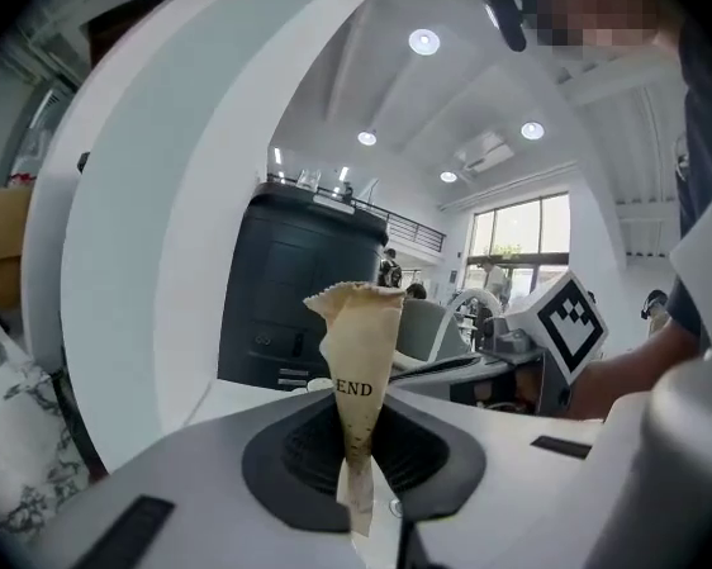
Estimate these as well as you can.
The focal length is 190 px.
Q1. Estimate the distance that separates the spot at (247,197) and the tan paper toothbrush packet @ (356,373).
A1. about 43.7 centimeters

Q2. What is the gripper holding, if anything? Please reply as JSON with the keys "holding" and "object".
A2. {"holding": true, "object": "crumpled tan paper packet"}

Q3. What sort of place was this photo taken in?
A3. It is a bright indoor space with white walls, a high ceiling with round lights, and large windows.

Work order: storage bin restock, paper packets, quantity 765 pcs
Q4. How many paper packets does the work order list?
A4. 765 pcs

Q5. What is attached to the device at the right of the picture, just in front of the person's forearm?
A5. A black-and-white square marker

